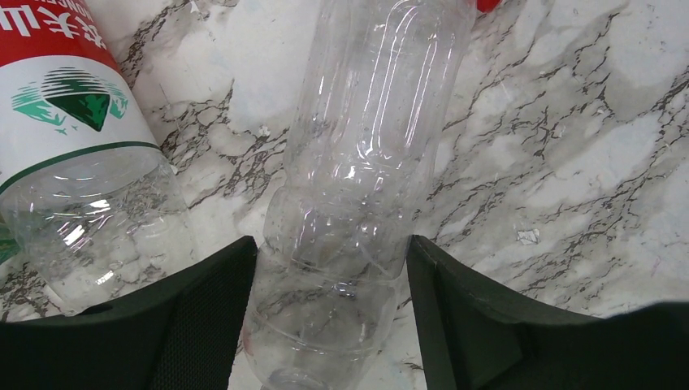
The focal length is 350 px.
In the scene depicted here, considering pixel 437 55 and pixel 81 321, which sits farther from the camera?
pixel 437 55

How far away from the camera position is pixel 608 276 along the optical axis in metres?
0.180

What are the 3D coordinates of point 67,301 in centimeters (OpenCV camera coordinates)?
(-15.6, 5.7, 19.4)

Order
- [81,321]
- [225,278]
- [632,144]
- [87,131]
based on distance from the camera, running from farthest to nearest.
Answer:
[632,144] > [87,131] > [225,278] > [81,321]

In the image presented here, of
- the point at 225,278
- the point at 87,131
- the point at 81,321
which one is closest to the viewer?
the point at 81,321

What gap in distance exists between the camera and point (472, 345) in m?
0.078

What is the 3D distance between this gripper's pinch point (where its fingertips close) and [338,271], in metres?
0.041

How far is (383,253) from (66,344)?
5.88 inches

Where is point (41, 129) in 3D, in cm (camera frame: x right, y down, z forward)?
(-11.2, -2.6, 12.7)

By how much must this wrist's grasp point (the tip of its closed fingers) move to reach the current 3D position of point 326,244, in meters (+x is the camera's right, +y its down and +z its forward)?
(-0.004, 0.005, 0.035)

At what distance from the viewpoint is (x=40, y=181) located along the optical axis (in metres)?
0.131

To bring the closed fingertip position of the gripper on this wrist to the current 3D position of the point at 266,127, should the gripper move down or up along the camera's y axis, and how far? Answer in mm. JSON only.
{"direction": "up", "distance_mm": 56}

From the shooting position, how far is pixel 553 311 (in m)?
0.073

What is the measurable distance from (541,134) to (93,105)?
0.672 ft

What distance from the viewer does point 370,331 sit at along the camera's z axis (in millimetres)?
186

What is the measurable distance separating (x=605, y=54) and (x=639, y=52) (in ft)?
0.054

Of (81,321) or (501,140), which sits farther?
(501,140)

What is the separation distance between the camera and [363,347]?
0.186 metres

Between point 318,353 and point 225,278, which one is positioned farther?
point 318,353

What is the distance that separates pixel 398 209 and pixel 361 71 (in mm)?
72

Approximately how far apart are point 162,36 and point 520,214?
0.690 feet

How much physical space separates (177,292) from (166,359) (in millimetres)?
17

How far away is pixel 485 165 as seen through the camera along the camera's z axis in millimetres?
181

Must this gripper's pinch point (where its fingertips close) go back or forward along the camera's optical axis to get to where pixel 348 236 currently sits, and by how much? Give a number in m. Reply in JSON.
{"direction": "forward", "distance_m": 0.034}

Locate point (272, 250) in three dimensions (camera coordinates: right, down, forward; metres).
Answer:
(-0.040, 0.027, 0.187)

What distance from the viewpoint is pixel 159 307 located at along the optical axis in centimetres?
7.5

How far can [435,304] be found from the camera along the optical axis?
107mm
